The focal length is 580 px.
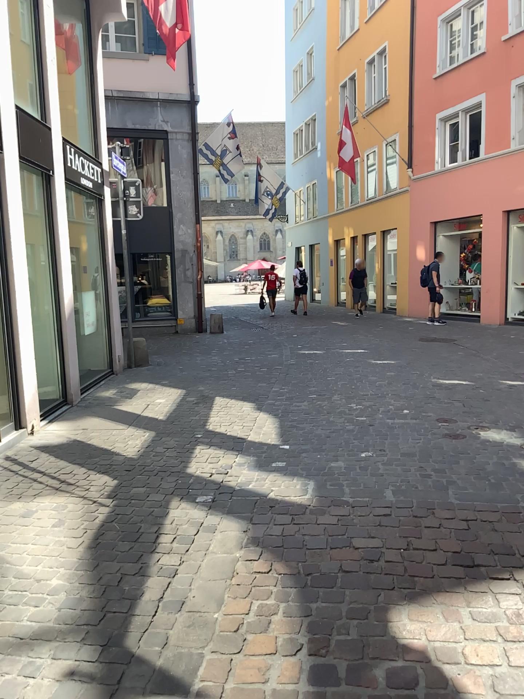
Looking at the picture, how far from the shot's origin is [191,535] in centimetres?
300

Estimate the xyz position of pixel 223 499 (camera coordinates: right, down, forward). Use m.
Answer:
(-0.23, 0.90, 3.46)

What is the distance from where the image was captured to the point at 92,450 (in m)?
4.48

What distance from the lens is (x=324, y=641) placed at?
2084mm

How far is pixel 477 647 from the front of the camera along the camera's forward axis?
2006 millimetres

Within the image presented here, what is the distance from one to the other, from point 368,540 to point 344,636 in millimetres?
762

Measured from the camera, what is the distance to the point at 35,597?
2.42 meters

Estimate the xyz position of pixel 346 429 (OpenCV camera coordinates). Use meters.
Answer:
(0.69, 0.67, 4.84)

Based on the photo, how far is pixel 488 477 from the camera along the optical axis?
362 centimetres

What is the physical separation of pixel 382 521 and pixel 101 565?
4.64ft

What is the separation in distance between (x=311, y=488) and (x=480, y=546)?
1106mm

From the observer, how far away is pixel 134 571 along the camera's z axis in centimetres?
265

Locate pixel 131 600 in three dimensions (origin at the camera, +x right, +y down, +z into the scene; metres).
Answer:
(-0.55, 1.05, 2.42)

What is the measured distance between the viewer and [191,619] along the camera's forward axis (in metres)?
2.28

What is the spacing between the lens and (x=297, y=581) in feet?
8.16

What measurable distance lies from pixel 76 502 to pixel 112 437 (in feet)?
4.64
